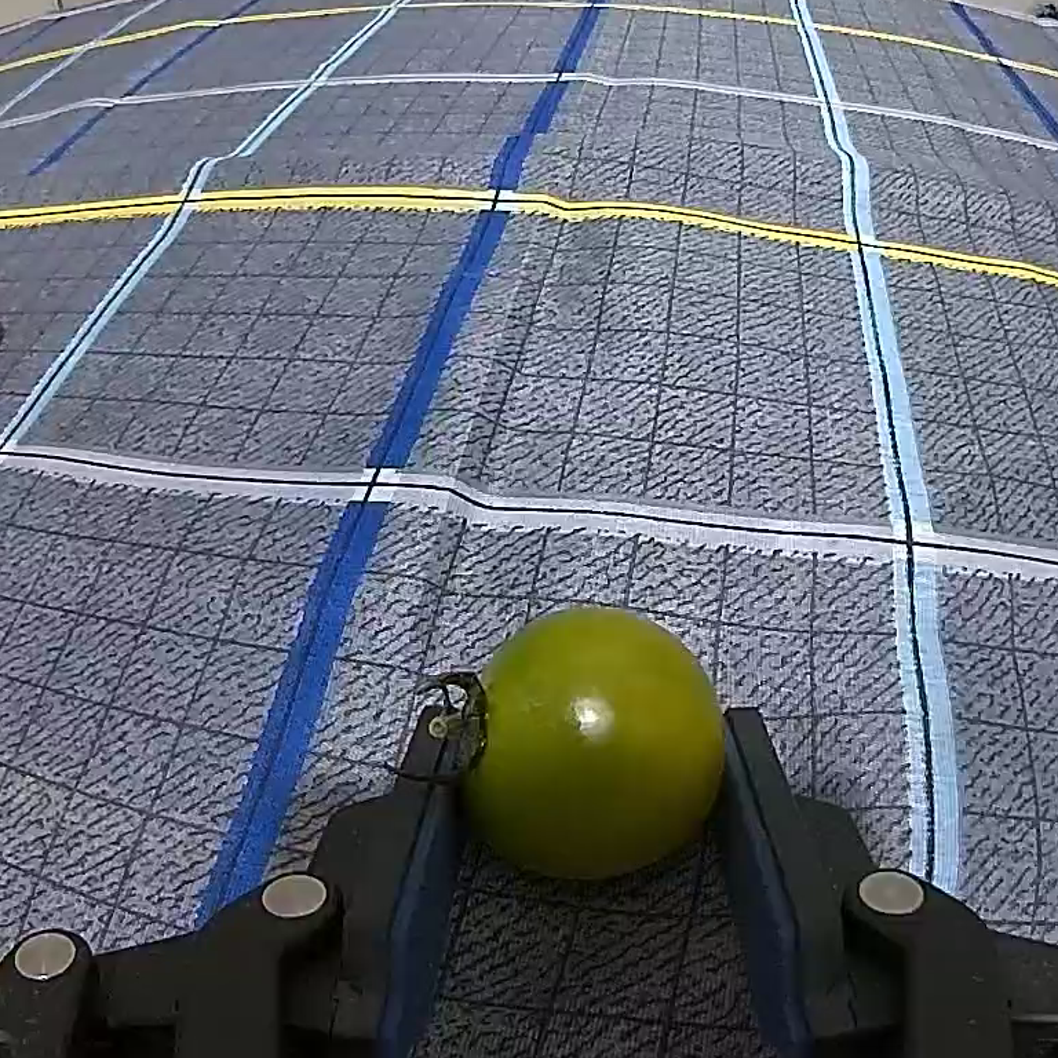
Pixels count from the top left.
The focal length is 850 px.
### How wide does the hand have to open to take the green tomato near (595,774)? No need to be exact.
Approx. 30 mm

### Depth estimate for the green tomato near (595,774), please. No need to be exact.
Approx. 96 mm

